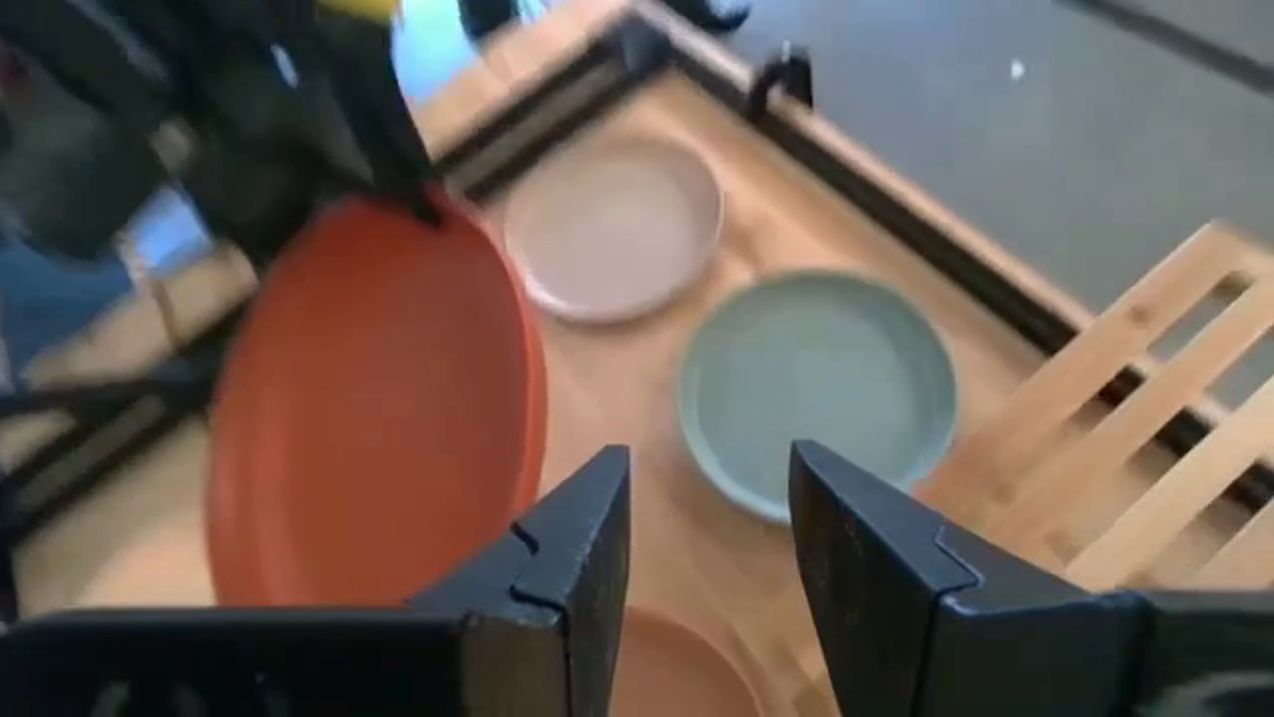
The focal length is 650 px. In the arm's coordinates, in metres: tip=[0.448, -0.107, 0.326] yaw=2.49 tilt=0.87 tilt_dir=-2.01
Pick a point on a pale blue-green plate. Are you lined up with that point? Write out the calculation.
Pale blue-green plate: at (817, 365)
Going straight down, the gripper lands at: (799, 638)
Offset right in the picture ≈ 0.031 m
Offset up in the picture ≈ 0.180 m
Picture right, in the arm's axes = (cos(yaw), sin(yaw)) = (cos(2.49), sin(2.49)) = (-0.795, 0.606)
Picture up, in the arm's axes = (-sin(yaw), cos(yaw)) = (-0.606, -0.795)
Move = offset right * picture right + offset up * picture up = 0.031 * (-0.795, 0.606) + 0.180 * (-0.606, -0.795) = (-0.134, -0.124) m
Goal = tip + move = (0.448, -0.107) + (-0.134, -0.124) = (0.314, -0.231) m
Length of the move = sqrt((-0.134)^2 + (-0.124)^2) = 0.183 m
Lined up (within 0.02 m)? 0.183 >= 0.02, so no
